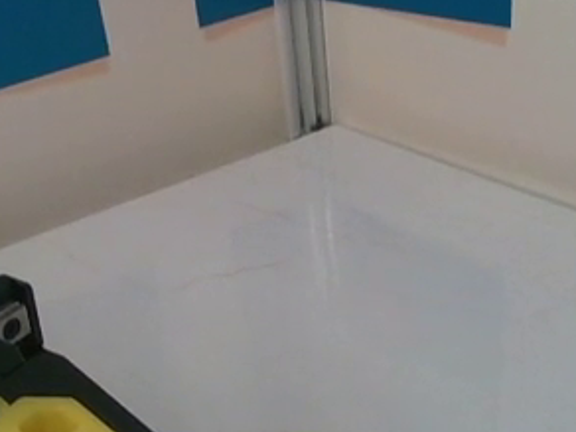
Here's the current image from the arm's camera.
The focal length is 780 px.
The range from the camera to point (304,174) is 0.780m.
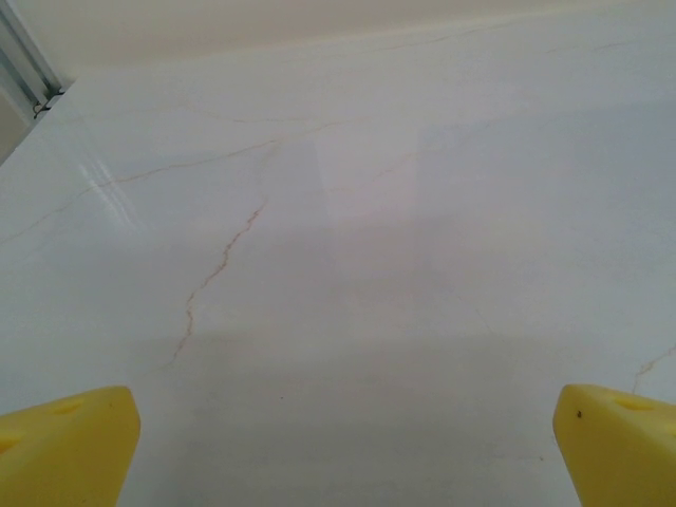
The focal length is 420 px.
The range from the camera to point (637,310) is 0.169m.
